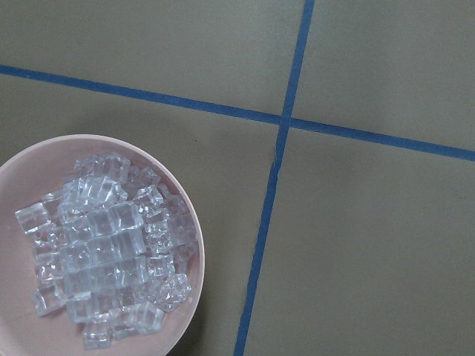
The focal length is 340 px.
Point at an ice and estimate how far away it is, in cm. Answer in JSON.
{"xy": [32, 216], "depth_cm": 32.3}
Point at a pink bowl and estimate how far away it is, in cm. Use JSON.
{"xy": [35, 172], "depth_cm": 30.4}
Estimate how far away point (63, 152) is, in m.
0.295
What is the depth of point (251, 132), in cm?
36.4
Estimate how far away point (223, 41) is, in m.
0.370
